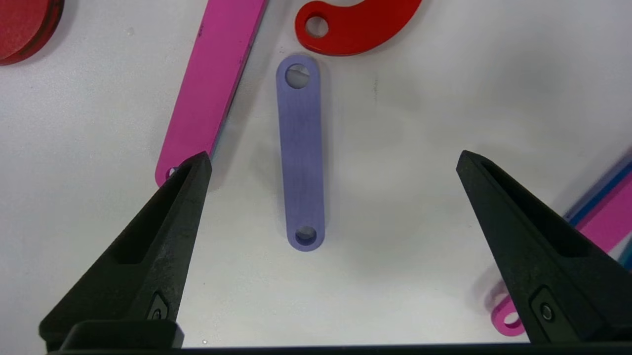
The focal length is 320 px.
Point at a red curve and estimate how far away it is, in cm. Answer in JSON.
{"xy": [357, 27], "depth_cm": 12.9}
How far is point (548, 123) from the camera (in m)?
0.145
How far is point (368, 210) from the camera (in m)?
0.154
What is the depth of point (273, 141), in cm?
14.5
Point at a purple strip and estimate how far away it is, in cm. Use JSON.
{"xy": [300, 152], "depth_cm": 14.2}
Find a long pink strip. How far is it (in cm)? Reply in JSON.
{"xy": [212, 84], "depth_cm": 12.9}
